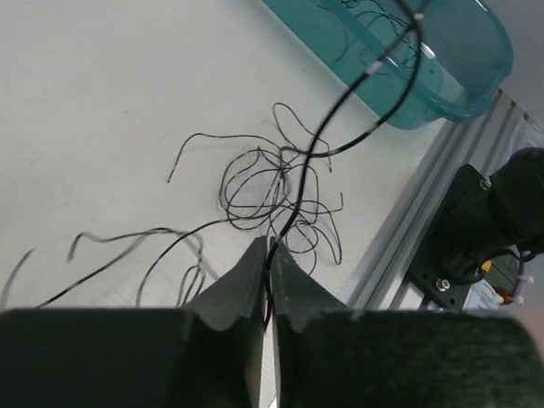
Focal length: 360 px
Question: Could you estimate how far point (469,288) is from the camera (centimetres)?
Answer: In camera coordinates, point (469,288) has a depth of 39.9 centimetres.

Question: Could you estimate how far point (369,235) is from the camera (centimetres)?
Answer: From the lens, point (369,235) is about 38.5 centimetres away.

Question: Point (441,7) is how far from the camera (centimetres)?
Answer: The z-distance from the camera to point (441,7) is 53.5 centimetres.

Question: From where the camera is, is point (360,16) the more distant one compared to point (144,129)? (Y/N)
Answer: Y

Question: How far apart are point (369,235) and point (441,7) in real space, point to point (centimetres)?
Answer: The real-world distance between point (369,235) and point (441,7) is approximately 39.1 centimetres.

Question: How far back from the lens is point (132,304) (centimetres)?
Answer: From the look of it, point (132,304) is 27.2 centimetres from the camera.

